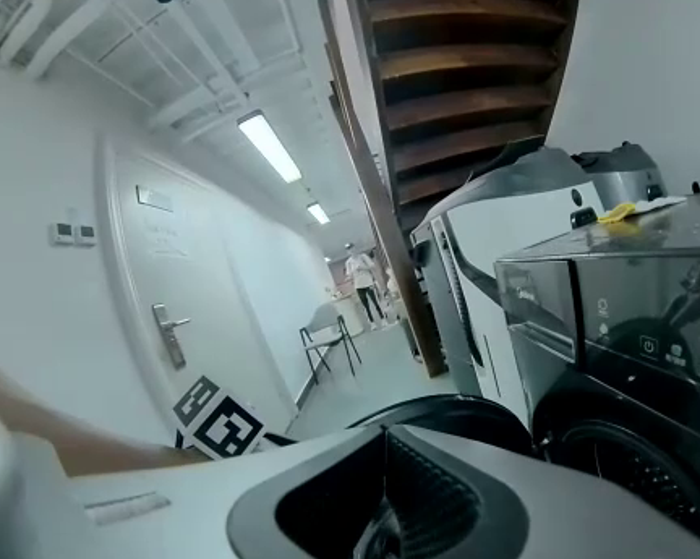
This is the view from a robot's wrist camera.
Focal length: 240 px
[INFO] lens-to-spot at pixel (540, 104) distance: 4ft
[INFO] the spot at pixel (331, 201) distance from lens: 14ft
[INFO] depth reading for the spot at pixel (196, 213): 6ft
[INFO] d(the spot at pixel (337, 164), the spot at pixel (331, 201)): 3ft
[INFO] line length the spot at pixel (448, 154) to the spot at pixel (540, 104): 2ft
[INFO] camera-to-spot at pixel (337, 164) distance: 10ft
[INFO] range to the spot at pixel (448, 154): 4ft
